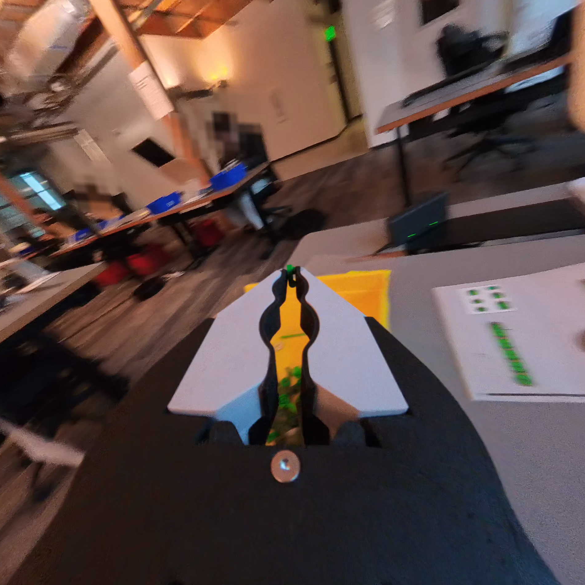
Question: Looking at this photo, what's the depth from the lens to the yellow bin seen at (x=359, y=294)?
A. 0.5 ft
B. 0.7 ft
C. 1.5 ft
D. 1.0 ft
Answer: D

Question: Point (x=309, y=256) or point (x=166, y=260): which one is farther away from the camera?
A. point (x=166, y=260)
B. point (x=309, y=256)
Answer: A

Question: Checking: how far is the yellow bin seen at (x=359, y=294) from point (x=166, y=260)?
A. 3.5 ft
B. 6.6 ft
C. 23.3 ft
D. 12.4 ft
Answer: D

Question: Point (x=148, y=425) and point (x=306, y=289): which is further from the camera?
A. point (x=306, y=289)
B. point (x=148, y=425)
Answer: A

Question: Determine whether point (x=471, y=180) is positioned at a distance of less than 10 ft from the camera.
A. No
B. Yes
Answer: B

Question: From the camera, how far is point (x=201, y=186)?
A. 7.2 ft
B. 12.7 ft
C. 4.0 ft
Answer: A

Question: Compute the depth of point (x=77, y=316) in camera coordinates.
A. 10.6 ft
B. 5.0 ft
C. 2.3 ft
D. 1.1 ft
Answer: A

